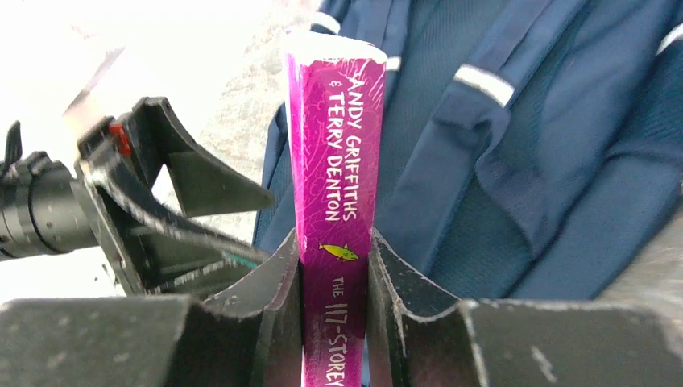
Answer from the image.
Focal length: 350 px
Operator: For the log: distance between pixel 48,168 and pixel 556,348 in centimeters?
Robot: 26.6 centimeters.
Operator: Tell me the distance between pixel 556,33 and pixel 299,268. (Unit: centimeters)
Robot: 23.9 centimeters.
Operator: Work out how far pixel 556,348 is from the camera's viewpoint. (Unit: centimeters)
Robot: 3.1 centimeters.
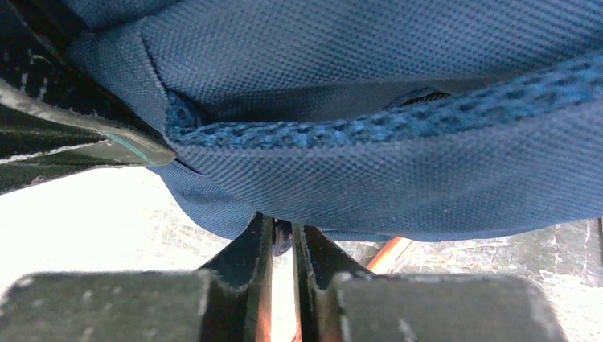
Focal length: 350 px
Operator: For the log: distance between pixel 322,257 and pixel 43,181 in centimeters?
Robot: 9.7 centimeters.
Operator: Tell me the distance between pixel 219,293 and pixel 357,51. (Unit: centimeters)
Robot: 4.6 centimeters.
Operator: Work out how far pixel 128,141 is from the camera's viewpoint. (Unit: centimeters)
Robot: 10.9 centimeters.
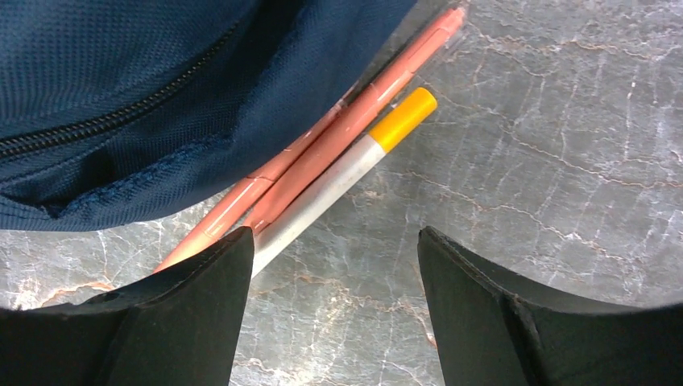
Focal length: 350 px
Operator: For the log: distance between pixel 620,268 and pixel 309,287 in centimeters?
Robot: 15.5 centimeters.
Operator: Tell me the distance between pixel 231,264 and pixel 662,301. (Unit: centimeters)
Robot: 21.1 centimeters.
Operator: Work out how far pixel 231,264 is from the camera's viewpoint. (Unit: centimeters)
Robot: 11.8 centimeters.
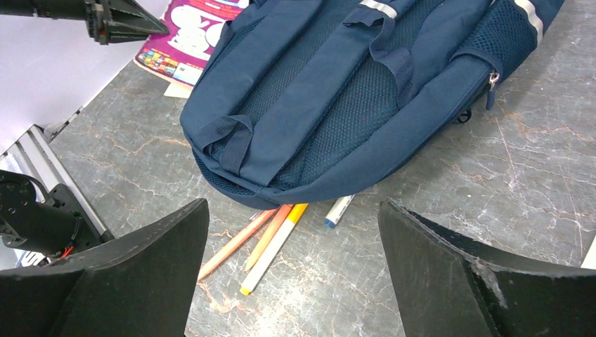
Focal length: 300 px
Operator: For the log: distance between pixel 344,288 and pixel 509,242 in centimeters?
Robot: 15.7 centimeters.
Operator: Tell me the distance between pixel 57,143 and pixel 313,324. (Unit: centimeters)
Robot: 56.7 centimeters.
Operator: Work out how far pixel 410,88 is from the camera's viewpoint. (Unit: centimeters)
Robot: 28.1 centimeters.
